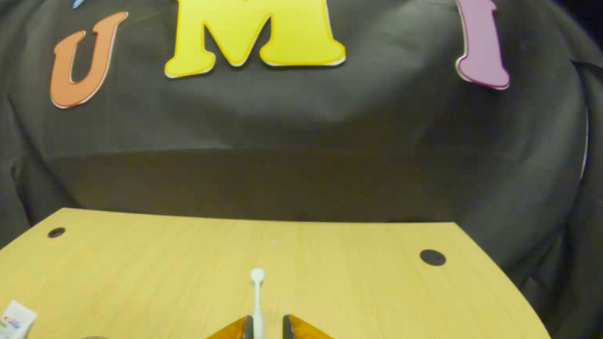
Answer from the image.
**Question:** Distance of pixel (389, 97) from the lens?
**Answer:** roughly 42.2 cm

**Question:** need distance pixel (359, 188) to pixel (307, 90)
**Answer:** roughly 23.1 cm

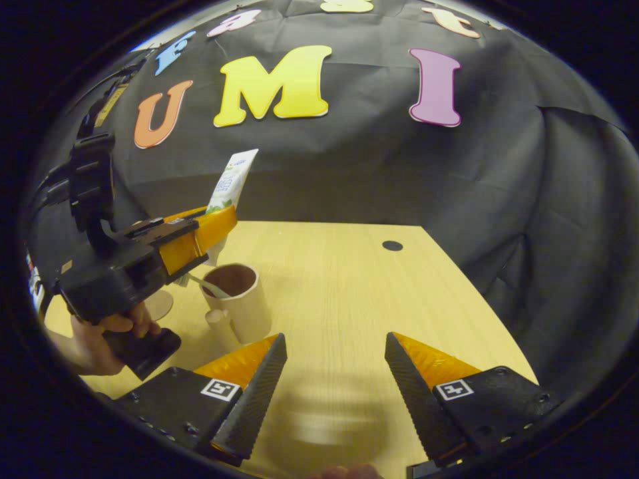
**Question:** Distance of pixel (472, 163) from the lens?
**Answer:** roughly 46.4 cm

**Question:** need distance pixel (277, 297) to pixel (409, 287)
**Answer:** roughly 23.9 cm

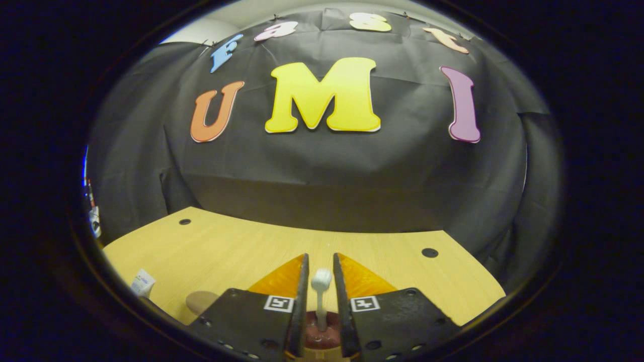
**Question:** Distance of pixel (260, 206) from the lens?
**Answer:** roughly 51.7 cm

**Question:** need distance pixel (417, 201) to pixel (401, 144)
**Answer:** roughly 19.9 cm

